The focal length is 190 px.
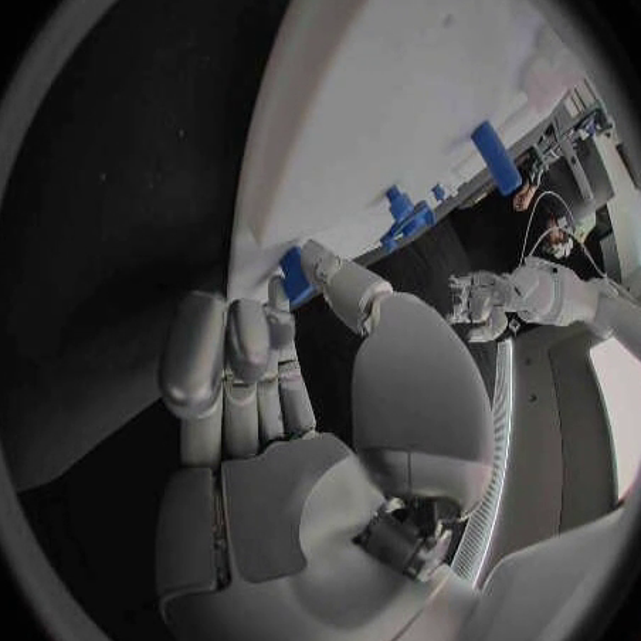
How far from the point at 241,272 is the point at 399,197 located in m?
0.098

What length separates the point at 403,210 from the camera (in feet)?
0.300

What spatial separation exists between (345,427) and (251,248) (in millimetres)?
676

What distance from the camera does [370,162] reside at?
0.062m

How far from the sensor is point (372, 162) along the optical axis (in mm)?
62

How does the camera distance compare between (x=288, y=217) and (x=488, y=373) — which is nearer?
(x=288, y=217)

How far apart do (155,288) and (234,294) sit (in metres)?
0.059

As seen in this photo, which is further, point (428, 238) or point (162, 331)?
point (428, 238)

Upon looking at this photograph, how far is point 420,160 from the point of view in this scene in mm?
84

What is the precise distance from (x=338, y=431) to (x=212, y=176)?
691mm

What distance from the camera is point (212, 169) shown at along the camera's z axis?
5.0 cm

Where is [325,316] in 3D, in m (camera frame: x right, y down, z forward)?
(0.020, -0.011, 0.754)

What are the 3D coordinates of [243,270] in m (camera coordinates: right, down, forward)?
(-0.046, -0.024, 0.108)

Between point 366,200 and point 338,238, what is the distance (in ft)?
0.207

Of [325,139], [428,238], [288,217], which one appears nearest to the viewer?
[325,139]

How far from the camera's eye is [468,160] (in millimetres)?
135

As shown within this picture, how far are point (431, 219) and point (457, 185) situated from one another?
6.8 centimetres

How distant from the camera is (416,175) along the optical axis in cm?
10.1

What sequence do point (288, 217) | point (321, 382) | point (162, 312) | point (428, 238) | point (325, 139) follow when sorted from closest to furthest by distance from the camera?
point (325, 139), point (288, 217), point (162, 312), point (321, 382), point (428, 238)

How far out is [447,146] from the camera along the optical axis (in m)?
0.080

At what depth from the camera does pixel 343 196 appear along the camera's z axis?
7.6 centimetres

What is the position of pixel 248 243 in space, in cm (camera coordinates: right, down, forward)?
(-3.6, -3.1, 8.9)
